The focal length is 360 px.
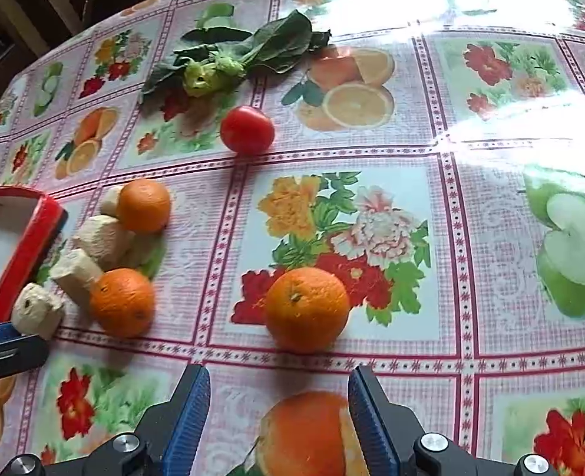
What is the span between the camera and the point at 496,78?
8.08 inches

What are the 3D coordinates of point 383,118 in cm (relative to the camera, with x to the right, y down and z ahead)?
(5.8, -7.7, 21.7)

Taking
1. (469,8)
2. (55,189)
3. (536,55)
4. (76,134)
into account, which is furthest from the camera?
(76,134)

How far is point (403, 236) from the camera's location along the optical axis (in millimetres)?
173

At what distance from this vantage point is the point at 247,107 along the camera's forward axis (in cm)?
21.4

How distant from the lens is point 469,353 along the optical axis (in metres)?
0.13

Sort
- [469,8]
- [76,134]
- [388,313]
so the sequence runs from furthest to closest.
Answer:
[76,134] > [469,8] > [388,313]

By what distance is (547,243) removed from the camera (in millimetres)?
143

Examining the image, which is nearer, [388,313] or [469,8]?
[388,313]

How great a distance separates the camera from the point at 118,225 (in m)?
0.20

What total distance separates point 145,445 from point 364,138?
19.6cm

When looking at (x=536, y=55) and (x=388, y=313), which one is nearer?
(x=388, y=313)

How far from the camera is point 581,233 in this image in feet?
0.44

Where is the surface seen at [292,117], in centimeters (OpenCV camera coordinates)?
(0.1, -8.3, 23.8)

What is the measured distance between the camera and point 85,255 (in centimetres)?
18.1

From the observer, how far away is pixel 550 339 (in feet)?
0.40

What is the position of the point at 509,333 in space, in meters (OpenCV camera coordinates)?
(0.094, 0.038, 0.132)

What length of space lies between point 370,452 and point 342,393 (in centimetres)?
5.9

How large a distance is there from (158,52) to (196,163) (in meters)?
0.19

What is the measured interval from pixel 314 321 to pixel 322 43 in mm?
222

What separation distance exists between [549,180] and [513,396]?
114 mm
